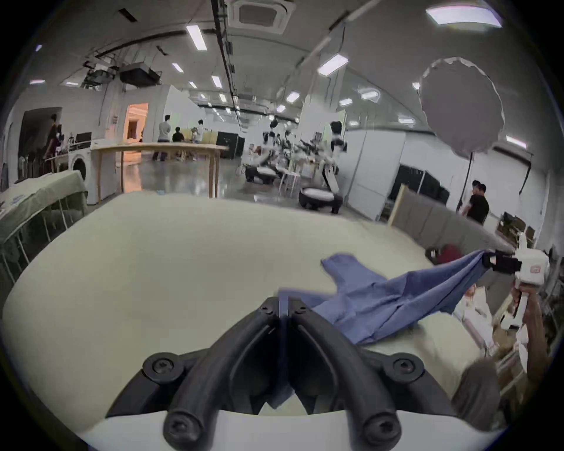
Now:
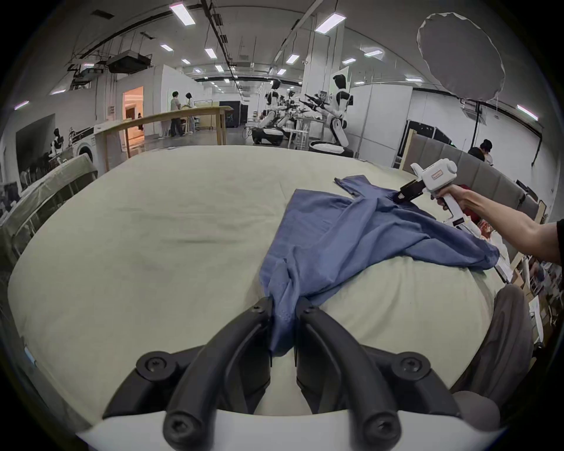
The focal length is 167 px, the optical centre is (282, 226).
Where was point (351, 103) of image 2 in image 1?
[344, 150]
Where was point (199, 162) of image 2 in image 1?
[186, 229]
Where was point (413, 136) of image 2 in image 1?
[404, 192]
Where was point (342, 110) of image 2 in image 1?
[335, 156]
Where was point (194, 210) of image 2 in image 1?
[182, 316]
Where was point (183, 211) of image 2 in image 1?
[171, 314]
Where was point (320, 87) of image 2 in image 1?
[315, 129]
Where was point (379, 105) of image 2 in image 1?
[372, 151]
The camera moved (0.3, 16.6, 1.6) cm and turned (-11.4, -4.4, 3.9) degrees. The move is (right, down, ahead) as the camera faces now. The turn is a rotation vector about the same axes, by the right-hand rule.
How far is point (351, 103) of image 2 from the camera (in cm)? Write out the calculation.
Match in image 1: (344, 150)
Lens distortion: too large to triangulate
Depth ~ 196.5 cm
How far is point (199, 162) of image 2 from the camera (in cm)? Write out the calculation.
Match in image 1: (186, 229)
Lens distortion: too large to triangulate
Depth ~ 56.5 cm
